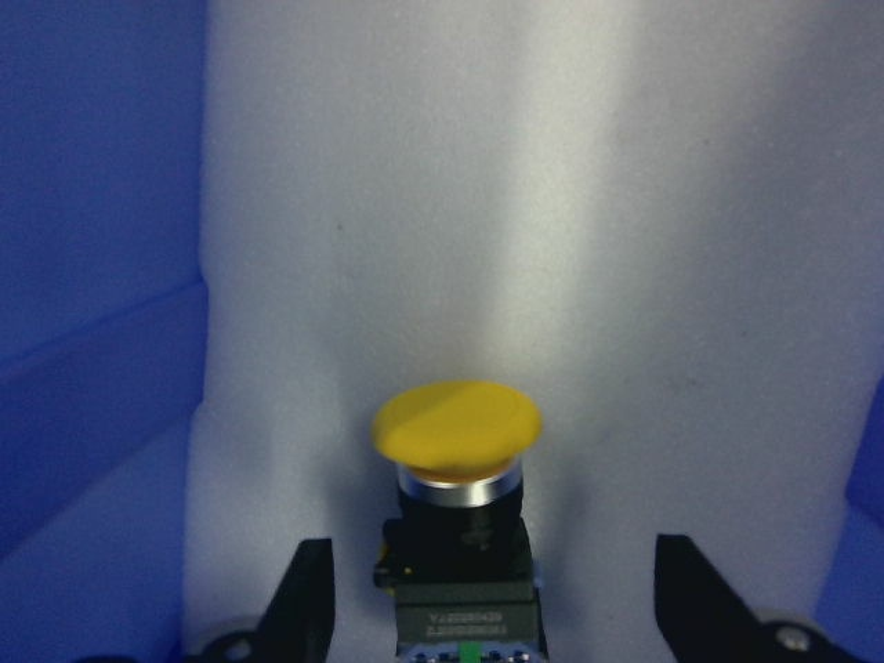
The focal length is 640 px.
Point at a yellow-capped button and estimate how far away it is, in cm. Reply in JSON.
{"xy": [456, 431], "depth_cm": 14.4}
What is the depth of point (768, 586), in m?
0.173
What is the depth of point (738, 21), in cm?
14.2
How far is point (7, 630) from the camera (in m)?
0.106
